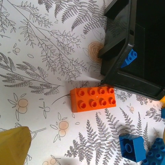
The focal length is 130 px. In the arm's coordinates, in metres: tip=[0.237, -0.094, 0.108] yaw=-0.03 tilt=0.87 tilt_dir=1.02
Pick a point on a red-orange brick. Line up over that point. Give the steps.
Red-orange brick: pixel (93, 99)
Where the gripper would land: (59, 126)
Offset right in the picture ≈ 0.040 m
Offset up in the picture ≈ 0.036 m
Picture right, in the arm's axes = (cos(yaw), sin(yaw)) = (cos(-0.03), sin(-0.03)) = (1.000, -0.030)
Picture up, in the arm's axes = (-sin(yaw), cos(yaw)) = (0.030, 1.000)
Move = offset right × picture right + offset up × picture up = 0.040 × (1.000, -0.030) + 0.036 × (0.030, 1.000) = (0.041, 0.035) m
Target = tip + move = (0.237, -0.094) + (0.041, 0.035) = (0.278, -0.059) m
Distance to move = √(0.041² + 0.035²) = 0.054 m
Lined up to begin with (within 0.02 m)? 0.054 ≥ 0.02, so no
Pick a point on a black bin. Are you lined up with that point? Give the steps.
Black bin: pixel (148, 45)
Where the gripper would land: (59, 126)
Offset right in the picture ≈ 0.176 m
Offset up in the picture ≈ 0.160 m
Picture right, in the arm's axes = (cos(yaw), sin(yaw)) = (cos(-0.03), sin(-0.03)) = (1.000, -0.030)
Picture up, in the arm's axes = (-sin(yaw), cos(yaw)) = (0.030, 1.000)
Move = offset right × picture right + offset up × picture up = 0.176 × (1.000, -0.030) + 0.160 × (0.030, 1.000) = (0.181, 0.155) m
Target = tip + move = (0.237, -0.094) + (0.181, 0.155) = (0.418, 0.061) m
Distance to move = √(0.181² + 0.155²) = 0.238 m
Lined up (within 0.02 m)? 0.238 ≥ 0.02, so no
